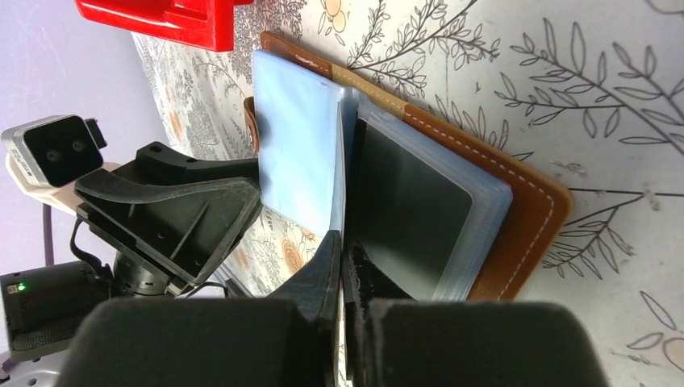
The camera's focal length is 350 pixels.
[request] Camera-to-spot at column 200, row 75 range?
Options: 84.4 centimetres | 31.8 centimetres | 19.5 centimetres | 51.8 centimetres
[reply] 31.8 centimetres
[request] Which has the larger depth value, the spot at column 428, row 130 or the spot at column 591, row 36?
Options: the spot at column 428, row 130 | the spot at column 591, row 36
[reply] the spot at column 428, row 130
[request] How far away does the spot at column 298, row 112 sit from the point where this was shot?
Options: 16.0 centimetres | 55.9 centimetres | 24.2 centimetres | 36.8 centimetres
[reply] 16.0 centimetres
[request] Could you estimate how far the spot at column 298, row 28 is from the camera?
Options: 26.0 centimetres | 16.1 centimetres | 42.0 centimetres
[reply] 16.1 centimetres
